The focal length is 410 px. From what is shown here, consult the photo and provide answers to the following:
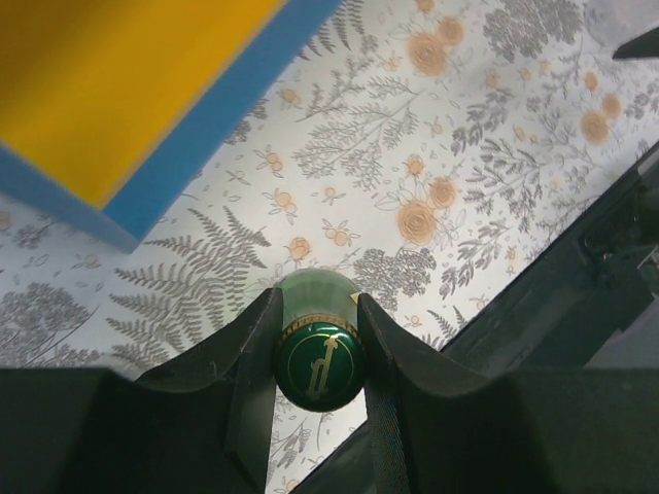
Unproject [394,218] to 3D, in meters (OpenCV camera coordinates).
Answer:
(0.068, -0.030, 0.375)

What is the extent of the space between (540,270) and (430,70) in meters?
0.233

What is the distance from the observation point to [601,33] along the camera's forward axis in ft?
1.510

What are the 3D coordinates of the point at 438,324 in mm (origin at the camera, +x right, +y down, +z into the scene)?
(109, 69, 377)

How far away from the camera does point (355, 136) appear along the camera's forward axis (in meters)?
0.371

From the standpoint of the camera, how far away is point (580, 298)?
0.428 meters

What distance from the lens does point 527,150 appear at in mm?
426

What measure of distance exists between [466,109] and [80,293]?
38.7cm

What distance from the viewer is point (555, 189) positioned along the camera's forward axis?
17.00 inches

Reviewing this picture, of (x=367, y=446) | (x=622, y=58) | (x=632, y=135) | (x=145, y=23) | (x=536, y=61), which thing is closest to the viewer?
(x=367, y=446)

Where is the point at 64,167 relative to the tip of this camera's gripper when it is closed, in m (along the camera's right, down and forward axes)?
(-0.109, -0.054, 0.022)

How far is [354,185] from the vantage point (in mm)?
366

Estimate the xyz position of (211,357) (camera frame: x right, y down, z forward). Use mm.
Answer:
(-23, 22, 85)

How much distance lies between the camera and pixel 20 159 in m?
0.107

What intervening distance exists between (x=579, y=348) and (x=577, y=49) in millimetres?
337

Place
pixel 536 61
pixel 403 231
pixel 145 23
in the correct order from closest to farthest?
pixel 145 23 → pixel 403 231 → pixel 536 61

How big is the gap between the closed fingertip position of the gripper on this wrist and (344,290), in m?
0.010

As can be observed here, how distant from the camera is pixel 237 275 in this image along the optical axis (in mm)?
330

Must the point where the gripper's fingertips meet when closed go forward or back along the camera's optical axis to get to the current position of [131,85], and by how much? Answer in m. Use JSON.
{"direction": "forward", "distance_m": 0.033}

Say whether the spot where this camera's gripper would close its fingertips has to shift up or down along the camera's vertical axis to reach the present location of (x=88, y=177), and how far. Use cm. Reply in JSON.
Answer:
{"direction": "up", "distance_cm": 5.0}

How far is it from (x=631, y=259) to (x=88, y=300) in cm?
54.5

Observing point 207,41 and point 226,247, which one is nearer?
point 207,41

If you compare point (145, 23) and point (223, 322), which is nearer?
point (145, 23)

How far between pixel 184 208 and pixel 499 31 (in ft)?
1.241

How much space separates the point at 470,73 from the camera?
413 millimetres

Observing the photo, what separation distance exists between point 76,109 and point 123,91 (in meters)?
0.021
